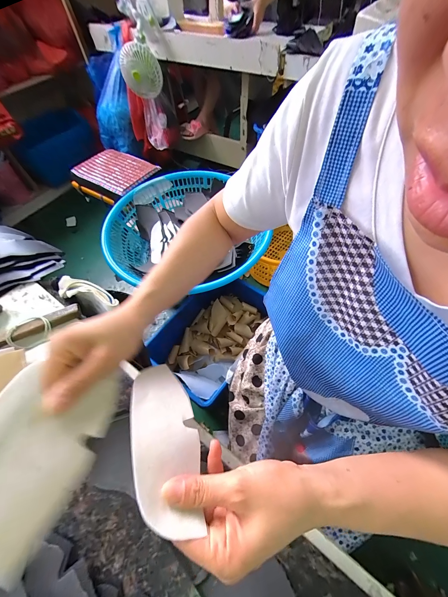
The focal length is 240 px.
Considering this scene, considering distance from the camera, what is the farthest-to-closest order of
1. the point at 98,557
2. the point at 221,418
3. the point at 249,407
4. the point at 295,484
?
the point at 221,418
the point at 249,407
the point at 98,557
the point at 295,484

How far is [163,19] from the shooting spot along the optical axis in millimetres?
1100

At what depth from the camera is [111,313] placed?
284 mm

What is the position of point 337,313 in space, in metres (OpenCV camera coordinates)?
(0.117, 0.016, 0.244)

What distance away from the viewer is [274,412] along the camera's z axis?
40.2 cm

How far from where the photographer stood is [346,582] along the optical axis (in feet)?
0.743

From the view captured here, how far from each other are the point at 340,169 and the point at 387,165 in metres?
0.034

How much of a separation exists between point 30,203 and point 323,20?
2457 mm

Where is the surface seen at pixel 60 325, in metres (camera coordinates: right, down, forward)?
(-0.274, 0.046, 0.417)

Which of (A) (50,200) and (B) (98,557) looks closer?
(B) (98,557)

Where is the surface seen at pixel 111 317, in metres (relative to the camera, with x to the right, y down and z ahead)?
(-0.126, 0.022, 0.278)

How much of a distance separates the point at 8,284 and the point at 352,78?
22.97 inches

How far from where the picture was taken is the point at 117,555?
248 millimetres

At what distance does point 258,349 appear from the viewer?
0.477m

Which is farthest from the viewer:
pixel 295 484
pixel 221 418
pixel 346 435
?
pixel 221 418

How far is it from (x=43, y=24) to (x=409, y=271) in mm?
1943

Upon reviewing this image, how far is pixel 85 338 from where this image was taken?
252 mm

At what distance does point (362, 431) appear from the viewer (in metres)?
0.336

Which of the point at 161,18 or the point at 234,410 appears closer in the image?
the point at 234,410

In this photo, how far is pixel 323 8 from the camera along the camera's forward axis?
170.9cm

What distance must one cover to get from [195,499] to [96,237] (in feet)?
5.121

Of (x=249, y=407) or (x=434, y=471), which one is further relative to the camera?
(x=249, y=407)

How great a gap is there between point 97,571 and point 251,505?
0.195 m
